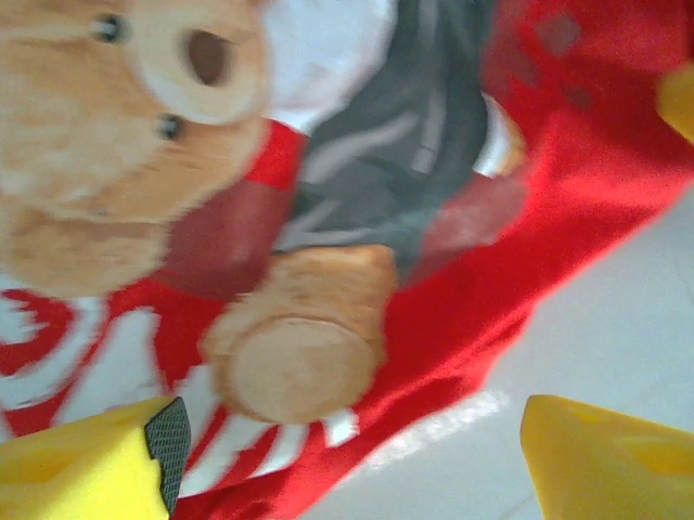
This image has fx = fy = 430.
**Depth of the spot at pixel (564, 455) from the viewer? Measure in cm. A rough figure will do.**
8 cm.

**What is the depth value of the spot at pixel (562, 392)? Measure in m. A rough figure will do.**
0.21 m.

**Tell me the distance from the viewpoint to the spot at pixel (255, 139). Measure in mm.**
134 mm.

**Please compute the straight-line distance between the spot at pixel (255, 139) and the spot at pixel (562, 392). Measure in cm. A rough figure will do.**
19 cm.

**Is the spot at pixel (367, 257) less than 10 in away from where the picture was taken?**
Yes.

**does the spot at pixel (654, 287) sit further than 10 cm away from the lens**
Yes.

